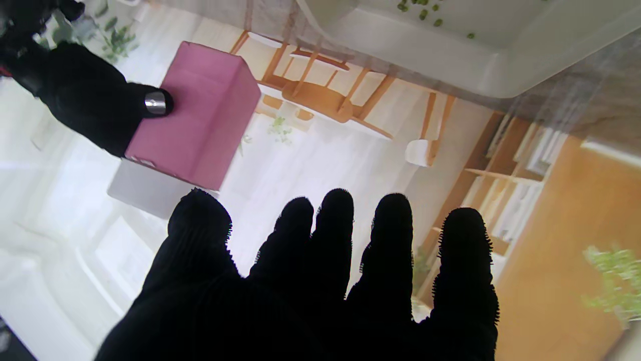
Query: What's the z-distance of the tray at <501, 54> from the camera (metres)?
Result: 0.265 metres.
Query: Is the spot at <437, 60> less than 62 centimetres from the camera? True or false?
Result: True.
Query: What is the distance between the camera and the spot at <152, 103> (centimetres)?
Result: 18.6 centimetres.
